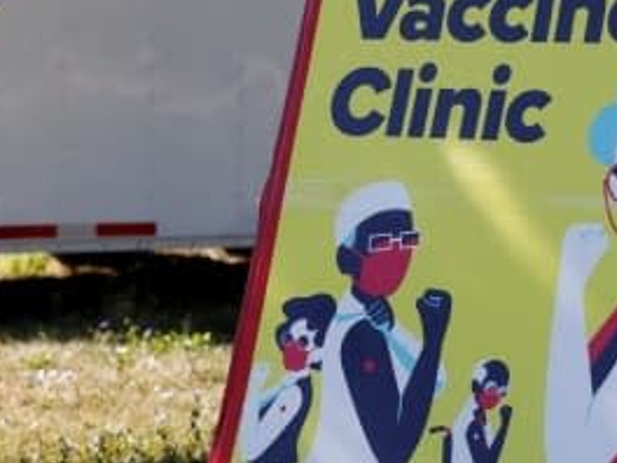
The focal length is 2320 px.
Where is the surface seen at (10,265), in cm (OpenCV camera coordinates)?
(-169, 19, 1322)

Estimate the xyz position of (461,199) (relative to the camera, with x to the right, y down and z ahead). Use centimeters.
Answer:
(32, -7, 489)

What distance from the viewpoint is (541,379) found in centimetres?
466

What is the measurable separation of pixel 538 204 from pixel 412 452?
0.57 m

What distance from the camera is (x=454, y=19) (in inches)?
199

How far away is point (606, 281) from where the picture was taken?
183 inches

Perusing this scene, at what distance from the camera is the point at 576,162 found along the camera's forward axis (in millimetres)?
4779

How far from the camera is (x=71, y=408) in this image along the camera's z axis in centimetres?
872

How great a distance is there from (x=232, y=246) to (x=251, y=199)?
24 centimetres

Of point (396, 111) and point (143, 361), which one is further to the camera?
point (143, 361)

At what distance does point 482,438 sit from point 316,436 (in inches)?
15.3

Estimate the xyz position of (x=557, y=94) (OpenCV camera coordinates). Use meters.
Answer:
(0.52, -0.29, 4.86)

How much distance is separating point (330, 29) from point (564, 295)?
2.94 feet

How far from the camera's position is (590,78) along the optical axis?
15.8ft

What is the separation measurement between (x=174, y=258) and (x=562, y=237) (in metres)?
8.14

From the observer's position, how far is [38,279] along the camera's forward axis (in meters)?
12.8

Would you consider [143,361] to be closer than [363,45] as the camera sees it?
No

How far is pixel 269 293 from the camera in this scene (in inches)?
198

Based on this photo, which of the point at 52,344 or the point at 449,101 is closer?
the point at 449,101

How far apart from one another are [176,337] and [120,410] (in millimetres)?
1762

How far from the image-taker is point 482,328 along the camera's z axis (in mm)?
4771
